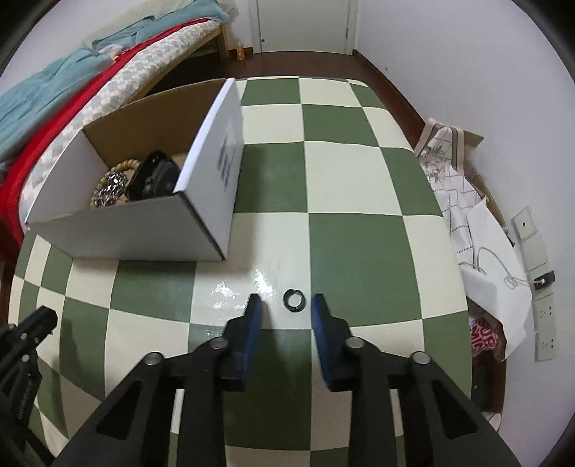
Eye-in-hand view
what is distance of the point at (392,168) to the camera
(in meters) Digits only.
0.178

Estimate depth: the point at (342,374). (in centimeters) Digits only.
6.5

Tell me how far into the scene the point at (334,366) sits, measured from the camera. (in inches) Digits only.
2.7

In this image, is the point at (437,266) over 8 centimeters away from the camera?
yes

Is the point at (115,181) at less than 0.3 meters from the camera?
yes

